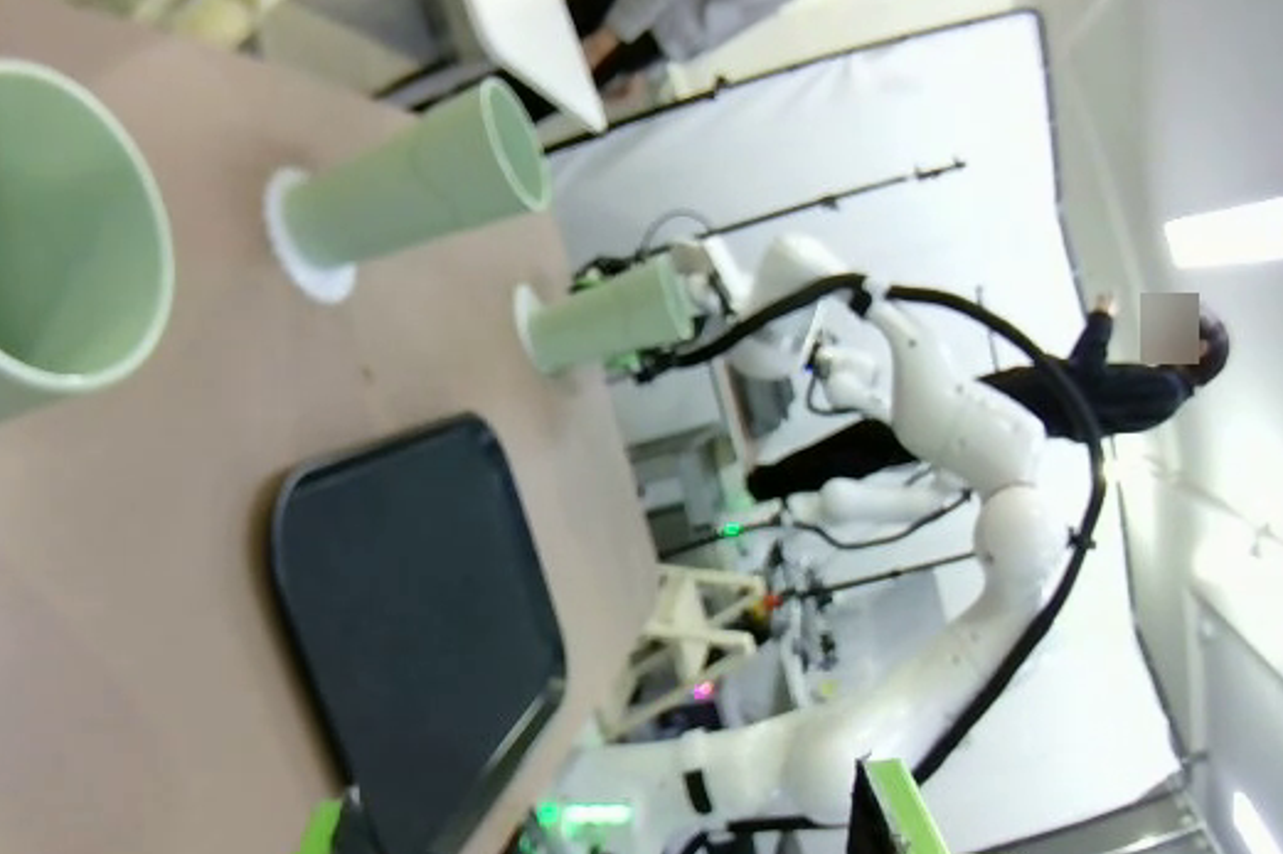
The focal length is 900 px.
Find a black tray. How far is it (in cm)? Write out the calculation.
Pixel: (417, 618)
Opposite edges: (364, 448), (484, 815)
Size in pixels = √((484 - 364)² + (815 - 448)²) = 386 px
Real size ≈ 26.4 cm
Distance from the camera = focal length · real size / size in pixels = 900 · 26.4 / 386 = 61.6 cm
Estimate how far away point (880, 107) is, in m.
2.484
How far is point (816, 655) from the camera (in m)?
2.501
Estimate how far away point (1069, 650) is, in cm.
272.2
